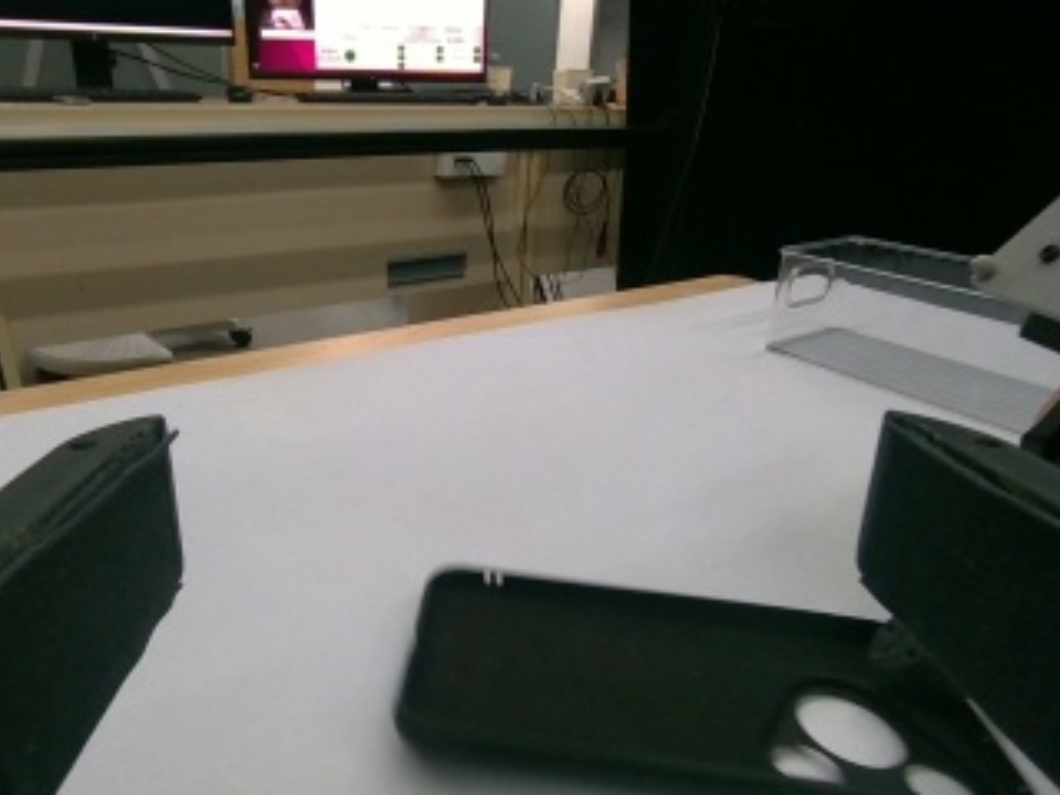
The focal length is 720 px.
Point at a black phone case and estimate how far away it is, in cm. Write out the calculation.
Location: (578, 677)
Edge pixels: (412, 657), (984, 730)
Apparent size = sqrt((984 - 412)^2 + (730 - 657)^2) = 577 px
Real size: about 17.0 cm
Depth = focal length * real size / apparent size = 720 * 17.0 / 577 = 21.2 cm
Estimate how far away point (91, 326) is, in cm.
138.1
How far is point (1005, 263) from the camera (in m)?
0.194
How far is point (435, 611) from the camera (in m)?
0.258
